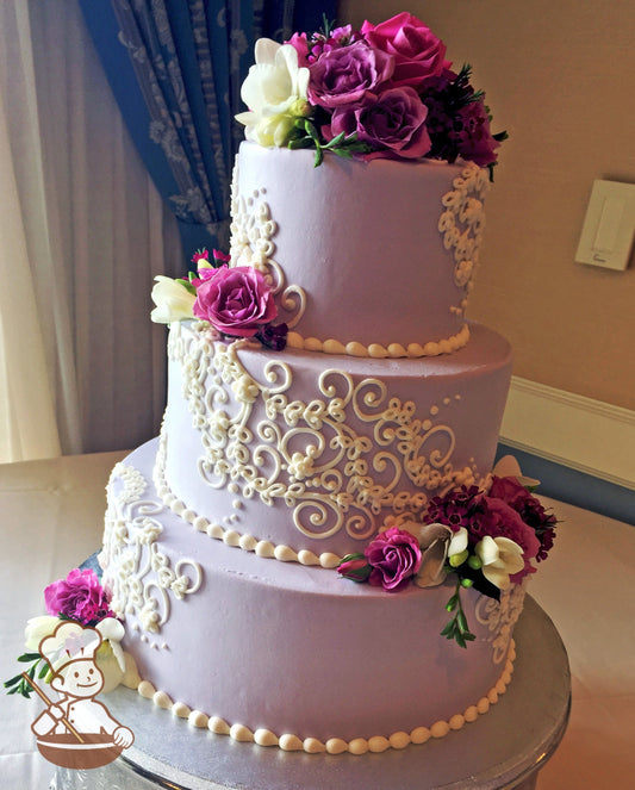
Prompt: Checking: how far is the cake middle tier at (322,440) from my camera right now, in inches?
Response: That's 28.8 in.

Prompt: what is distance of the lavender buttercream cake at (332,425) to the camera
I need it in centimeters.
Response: Roughly 73.0 cm from the viewpoint.

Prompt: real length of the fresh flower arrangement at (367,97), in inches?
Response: Looks like 6.6 in.

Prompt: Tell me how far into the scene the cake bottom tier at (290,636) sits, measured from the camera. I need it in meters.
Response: Estimated at 0.740 m.

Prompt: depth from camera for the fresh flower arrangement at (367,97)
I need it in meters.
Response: Maybe 0.707 m.

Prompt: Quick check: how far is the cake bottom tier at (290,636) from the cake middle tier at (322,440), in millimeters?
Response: I'd say 129 mm.

